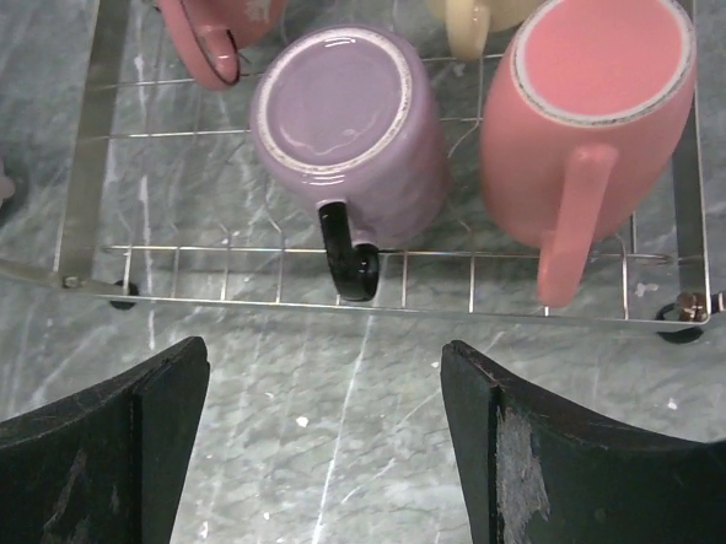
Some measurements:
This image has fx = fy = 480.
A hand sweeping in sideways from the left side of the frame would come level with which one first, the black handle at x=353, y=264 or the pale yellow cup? the black handle
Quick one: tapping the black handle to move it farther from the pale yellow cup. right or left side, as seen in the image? right
